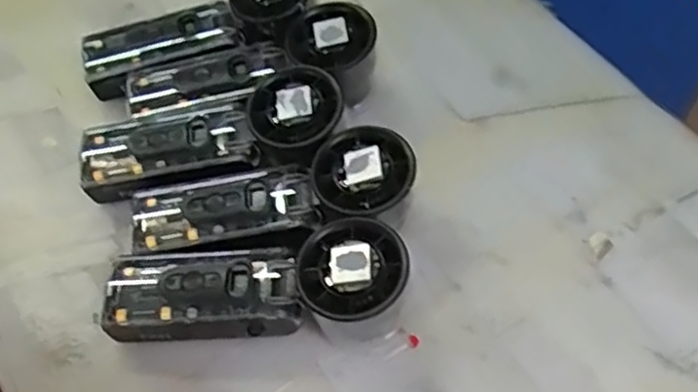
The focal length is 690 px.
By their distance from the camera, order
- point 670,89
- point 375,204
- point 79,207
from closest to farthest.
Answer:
1. point 375,204
2. point 79,207
3. point 670,89

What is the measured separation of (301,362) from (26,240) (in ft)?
0.631

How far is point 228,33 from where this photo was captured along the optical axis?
0.480m

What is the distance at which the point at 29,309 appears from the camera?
0.407 metres

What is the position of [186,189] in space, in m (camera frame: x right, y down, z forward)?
(-0.098, -0.004, 0.416)

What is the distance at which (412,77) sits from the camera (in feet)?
1.586

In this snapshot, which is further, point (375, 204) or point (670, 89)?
point (670, 89)

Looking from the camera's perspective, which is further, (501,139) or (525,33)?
(525,33)

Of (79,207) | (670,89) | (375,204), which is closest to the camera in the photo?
(375,204)

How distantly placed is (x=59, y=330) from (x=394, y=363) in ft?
0.625

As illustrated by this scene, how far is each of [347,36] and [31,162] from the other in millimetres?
231

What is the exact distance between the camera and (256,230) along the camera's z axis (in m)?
0.396

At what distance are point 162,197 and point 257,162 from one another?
0.061 metres

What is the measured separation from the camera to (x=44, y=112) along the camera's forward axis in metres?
0.488

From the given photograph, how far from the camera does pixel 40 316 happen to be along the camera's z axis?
1.318 feet

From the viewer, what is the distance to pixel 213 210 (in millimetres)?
394

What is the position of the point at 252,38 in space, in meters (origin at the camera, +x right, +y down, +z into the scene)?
(-0.067, -0.109, 0.479)

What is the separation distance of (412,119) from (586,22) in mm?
640

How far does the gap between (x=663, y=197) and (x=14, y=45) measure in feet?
1.535

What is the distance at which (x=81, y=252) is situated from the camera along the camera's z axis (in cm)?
42.9

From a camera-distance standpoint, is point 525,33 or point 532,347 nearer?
point 532,347

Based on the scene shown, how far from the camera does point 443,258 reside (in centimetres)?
40.6

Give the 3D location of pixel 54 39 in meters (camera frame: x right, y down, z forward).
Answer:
(-0.215, -0.114, 0.503)
